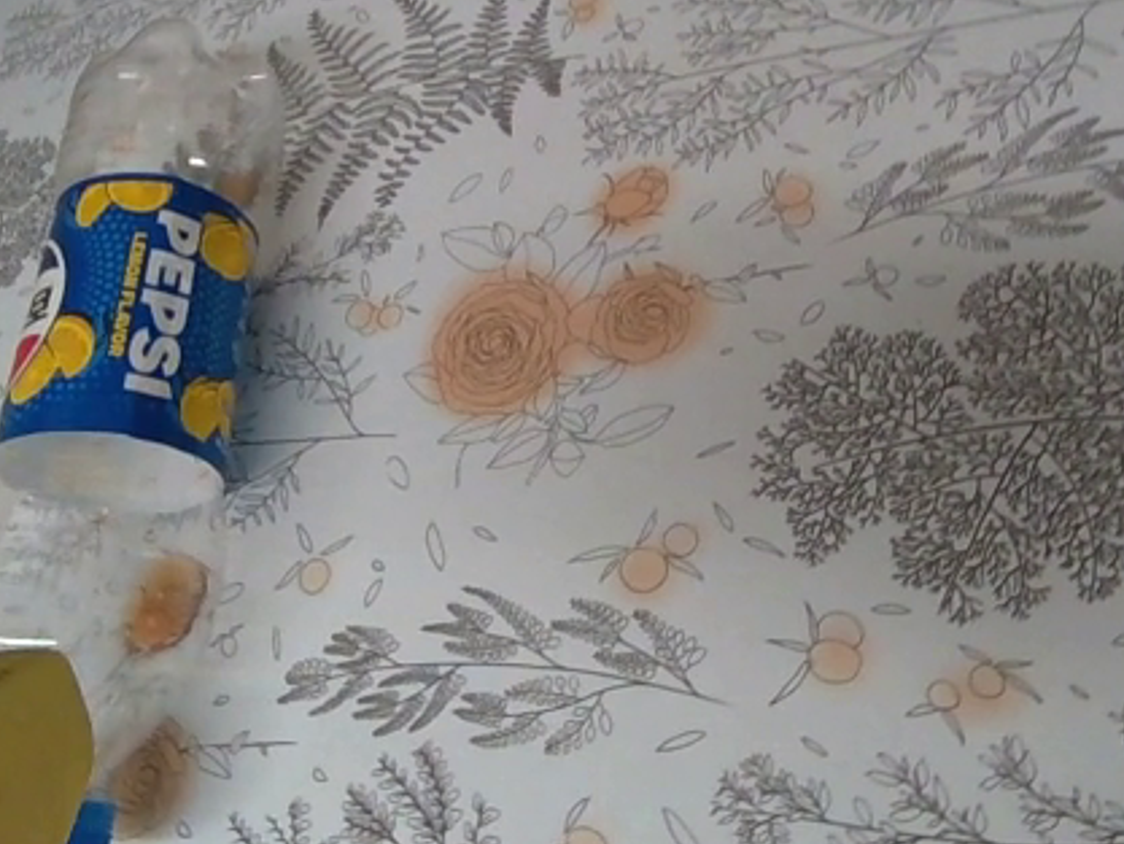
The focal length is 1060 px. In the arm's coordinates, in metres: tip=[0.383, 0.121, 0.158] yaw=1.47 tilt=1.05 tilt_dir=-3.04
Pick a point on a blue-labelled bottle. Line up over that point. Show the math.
Blue-labelled bottle: at (130, 354)
Where the gripper would land: (846, 838)
Gap right in the picture ≈ -0.152 m
Gap up in the picture ≈ 0.109 m
Picture right, in the arm's axes = (cos(yaw), sin(yaw)) = (cos(1.47), sin(1.47)) = (0.101, 0.995)
Picture up, in the arm's axes = (-sin(yaw), cos(yaw)) = (-0.995, 0.101)
Move = gap right × picture right + gap up × picture up = -0.152 × (0.101, 0.995) + 0.109 × (-0.995, 0.101) = (-0.124, -0.140) m
Target = tip + move = (0.383, 0.121) + (-0.124, -0.140) = (0.259, -0.019) m
Distance to move = √((-0.124)² + (-0.140)²) = 0.187 m
Lined up to begin with (within 0.02 m)? 0.187 ≥ 0.02, so no
